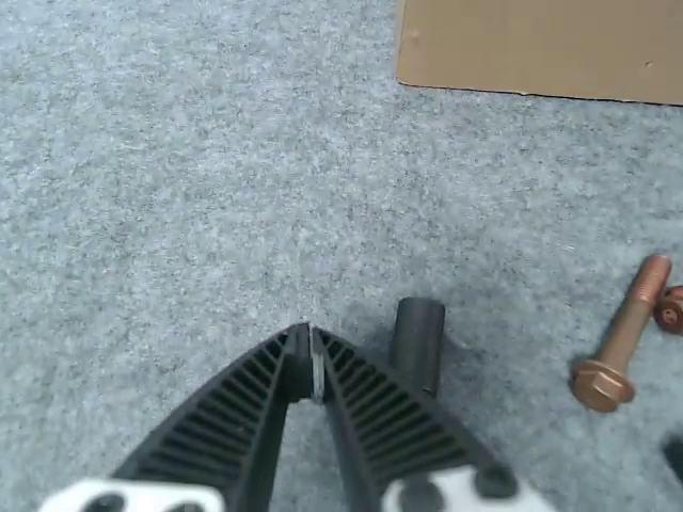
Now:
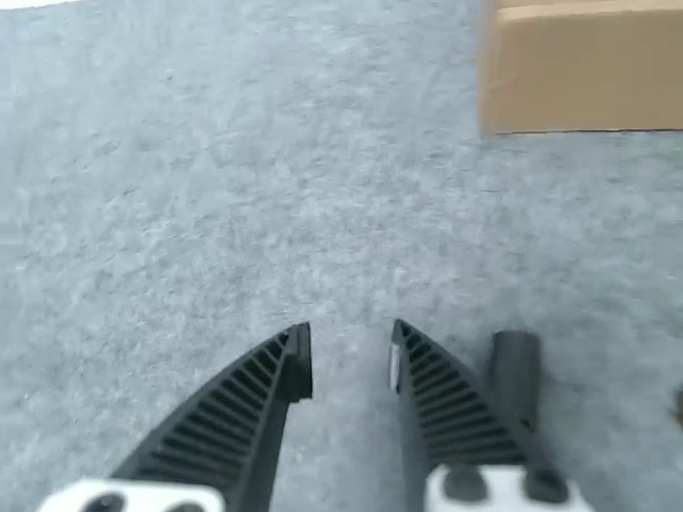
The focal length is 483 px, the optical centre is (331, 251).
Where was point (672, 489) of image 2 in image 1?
[564, 455]
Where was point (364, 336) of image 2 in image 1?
[264, 302]
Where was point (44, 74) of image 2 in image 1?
out of view
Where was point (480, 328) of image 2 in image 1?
[386, 294]
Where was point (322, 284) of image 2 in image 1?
[220, 244]
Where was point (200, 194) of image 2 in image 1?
[80, 138]
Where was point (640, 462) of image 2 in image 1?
[534, 428]
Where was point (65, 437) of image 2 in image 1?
out of view
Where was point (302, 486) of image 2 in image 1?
hidden
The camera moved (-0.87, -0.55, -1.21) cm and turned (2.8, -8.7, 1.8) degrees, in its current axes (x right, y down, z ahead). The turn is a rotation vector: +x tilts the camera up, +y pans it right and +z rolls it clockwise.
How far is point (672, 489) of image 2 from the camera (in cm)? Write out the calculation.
Same point in image 1: (564, 455)
Lens distortion: small
With the camera's turn undone = (564, 455) rotated by (-2.8, 8.7, -1.8) degrees = (677, 495)
Disparity in y = 495 - 489 = 6 px, too small to triangulate
Depth by eye ~ 14.8 cm
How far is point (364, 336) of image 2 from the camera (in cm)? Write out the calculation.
Same point in image 1: (264, 302)
Lens distortion: small
With the camera's turn undone = (264, 302) rotated by (-2.8, 8.7, -1.8) degrees = (340, 326)
Disparity in x = 340 - 364 = -24 px
Pixels from centre = 340 - 331 = 9 px
Depth = (focal length * move right - pixels from centre * move ahead) / disparity = (483 * (-0.87) - 9 * (-1.21)) / (-24) = (-420.21 - (-10.89)) / (-24) = -409.32 / (-24) = 17.1 cm
